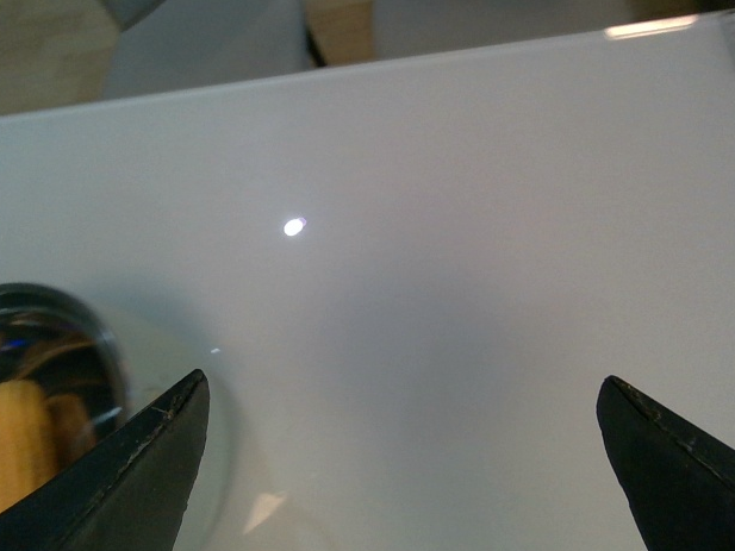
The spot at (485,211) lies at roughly 44.3 cm from the camera.
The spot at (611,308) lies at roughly 38.6 cm from the camera.
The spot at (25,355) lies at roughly 35.2 cm from the camera.
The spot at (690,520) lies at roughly 7.5 cm from the camera.
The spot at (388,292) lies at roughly 42.8 cm from the camera.
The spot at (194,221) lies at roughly 49.5 cm from the camera.
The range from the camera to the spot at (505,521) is 33.0 cm.
